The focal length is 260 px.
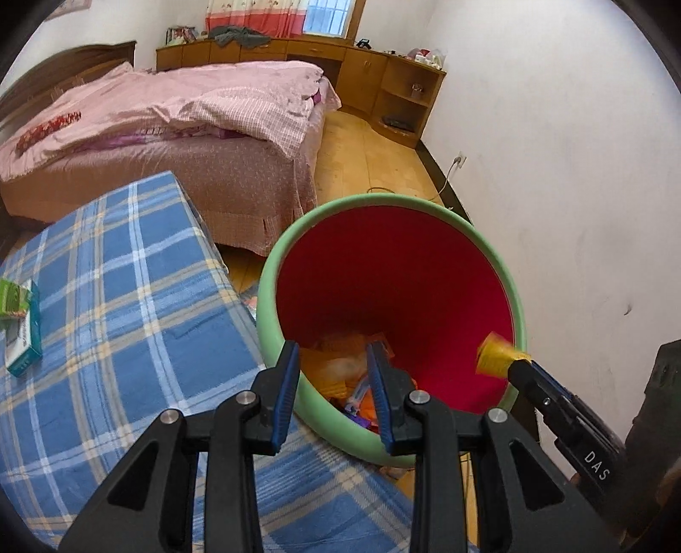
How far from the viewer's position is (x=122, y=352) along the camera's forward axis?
136 mm

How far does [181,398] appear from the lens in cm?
13.1

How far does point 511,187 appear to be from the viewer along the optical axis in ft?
2.979

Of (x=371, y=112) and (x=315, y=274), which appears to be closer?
(x=315, y=274)

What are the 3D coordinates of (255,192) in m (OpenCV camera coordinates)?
(-0.218, -0.237, 0.644)

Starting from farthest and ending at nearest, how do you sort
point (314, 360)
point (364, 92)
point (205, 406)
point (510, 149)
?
point (364, 92), point (510, 149), point (314, 360), point (205, 406)

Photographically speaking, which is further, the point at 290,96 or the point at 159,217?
the point at 290,96

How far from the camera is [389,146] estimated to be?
6.479 ft

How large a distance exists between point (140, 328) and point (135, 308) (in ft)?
0.066

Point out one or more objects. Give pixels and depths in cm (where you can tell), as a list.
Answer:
- teal carton (22,341)
- red bin (273,297): 16.2 cm
- gap we saw orange wrappers (336,370): 34.1 cm
- blue checked cloth (127,297): 16.2 cm

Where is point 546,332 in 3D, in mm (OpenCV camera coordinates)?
(711, 171, 669)

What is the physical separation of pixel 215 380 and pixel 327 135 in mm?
2091

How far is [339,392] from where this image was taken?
0.323 meters

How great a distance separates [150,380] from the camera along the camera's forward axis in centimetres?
13.1

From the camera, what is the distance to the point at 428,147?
5.869 ft

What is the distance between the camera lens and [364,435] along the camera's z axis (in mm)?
119

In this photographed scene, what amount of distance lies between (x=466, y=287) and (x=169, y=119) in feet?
2.596

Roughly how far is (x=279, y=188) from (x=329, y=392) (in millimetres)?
526
